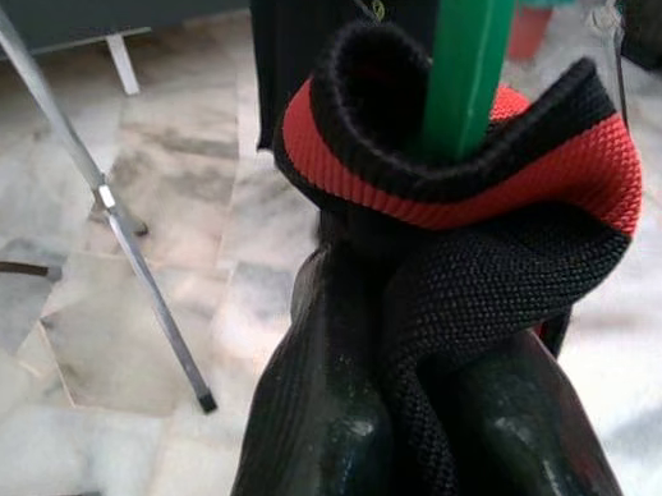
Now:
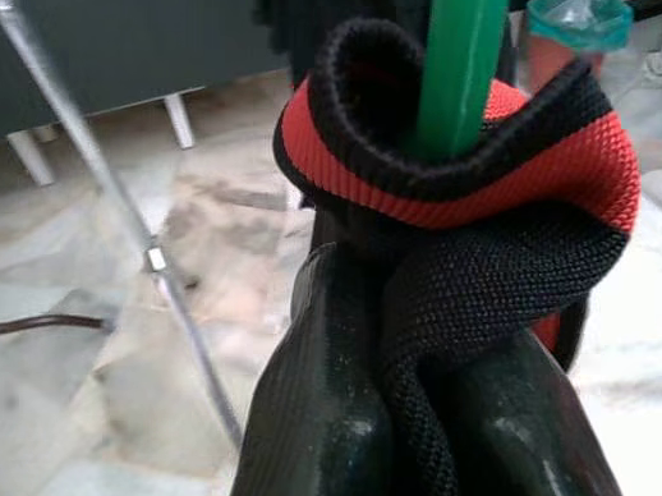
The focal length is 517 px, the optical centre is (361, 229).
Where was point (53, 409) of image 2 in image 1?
out of view
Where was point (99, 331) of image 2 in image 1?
[45, 279]
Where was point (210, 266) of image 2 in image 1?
[160, 214]
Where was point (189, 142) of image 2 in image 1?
[134, 89]
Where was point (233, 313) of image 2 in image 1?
[186, 260]
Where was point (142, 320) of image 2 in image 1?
[91, 267]
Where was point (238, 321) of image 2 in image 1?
[192, 267]
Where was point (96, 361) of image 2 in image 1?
[43, 308]
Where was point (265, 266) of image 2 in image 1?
[218, 214]
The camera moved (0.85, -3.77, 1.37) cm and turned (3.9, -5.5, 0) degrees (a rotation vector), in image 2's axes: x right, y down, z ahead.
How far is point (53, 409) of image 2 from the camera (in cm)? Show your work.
Match in image 1: out of view, so can't triangulate
Depth ≈ 90.4 cm
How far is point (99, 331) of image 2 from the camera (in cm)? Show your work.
Match in image 1: (45, 279)
Lens distortion: small
Without the rotation = (45, 279) rotated by (-3.9, 5.5, 0) degrees = (107, 311)
Disparity in y = 311 − 331 = -20 px
Pixels from centre = 311 − 229 = 82 px
Depth = (focal length × move down − pixels from centre × move ahead) / disparity = (517 × (-3.77) − 82 × 1.37) / (-20) = (-1949.09 − 112.34) / (-20) = -2061.43 / (-20) = 103.1 cm
